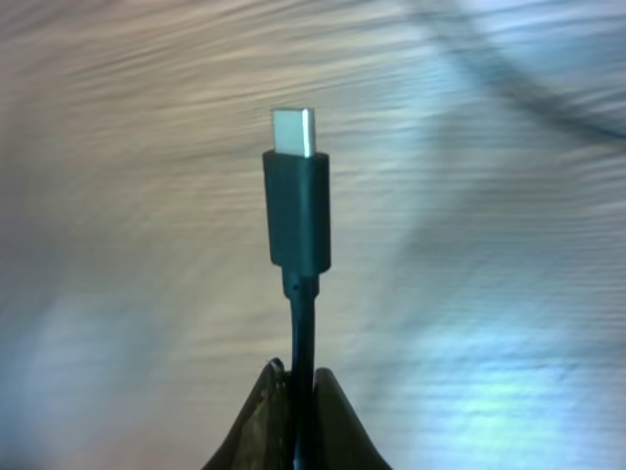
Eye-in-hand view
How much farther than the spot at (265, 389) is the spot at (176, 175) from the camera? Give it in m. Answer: Roughly 0.141 metres.
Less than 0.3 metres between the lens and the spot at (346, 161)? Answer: Yes.
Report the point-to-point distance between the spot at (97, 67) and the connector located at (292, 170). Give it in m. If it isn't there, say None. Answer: Roughly 0.201 metres.
